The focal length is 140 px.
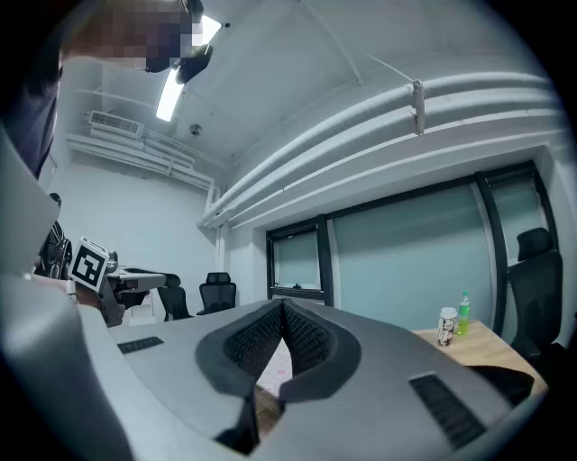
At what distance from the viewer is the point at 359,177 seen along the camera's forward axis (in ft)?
3.39

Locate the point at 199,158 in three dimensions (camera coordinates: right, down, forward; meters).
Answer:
(-1.615, -1.327, 2.077)

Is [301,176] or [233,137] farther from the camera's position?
[233,137]

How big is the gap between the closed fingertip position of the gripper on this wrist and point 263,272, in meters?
1.87

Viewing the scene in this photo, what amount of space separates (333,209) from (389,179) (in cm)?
62.1

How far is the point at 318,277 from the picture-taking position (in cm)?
149.4

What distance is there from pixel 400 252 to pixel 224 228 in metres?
2.39

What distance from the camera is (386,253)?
108.1cm

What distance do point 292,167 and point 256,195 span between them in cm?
52.3

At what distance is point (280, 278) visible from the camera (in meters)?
1.86

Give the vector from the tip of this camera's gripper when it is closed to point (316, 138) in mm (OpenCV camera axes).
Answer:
(195, -643, 649)

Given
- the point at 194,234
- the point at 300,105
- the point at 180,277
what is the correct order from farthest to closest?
the point at 194,234, the point at 180,277, the point at 300,105

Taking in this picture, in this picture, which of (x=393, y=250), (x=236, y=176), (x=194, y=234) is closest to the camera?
(x=393, y=250)

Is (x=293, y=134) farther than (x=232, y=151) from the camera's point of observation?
No

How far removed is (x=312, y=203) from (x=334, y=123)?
747mm

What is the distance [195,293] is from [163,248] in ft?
2.89

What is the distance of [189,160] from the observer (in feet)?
6.01

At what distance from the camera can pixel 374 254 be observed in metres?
1.15

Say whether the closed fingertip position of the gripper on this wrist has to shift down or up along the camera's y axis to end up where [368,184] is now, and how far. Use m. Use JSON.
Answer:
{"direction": "up", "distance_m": 0.433}

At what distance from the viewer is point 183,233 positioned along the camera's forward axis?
6.412 feet

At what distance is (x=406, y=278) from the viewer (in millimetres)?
927

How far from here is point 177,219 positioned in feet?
6.25

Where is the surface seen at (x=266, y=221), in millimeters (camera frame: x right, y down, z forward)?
(-268, -112, 1719)

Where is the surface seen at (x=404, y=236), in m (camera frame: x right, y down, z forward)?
(1.049, 0.051, 0.996)

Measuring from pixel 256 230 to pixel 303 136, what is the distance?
4.617ft

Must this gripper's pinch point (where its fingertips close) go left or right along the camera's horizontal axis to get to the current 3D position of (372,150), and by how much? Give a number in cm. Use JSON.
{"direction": "right", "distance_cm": 66.9}

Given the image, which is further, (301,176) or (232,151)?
(232,151)
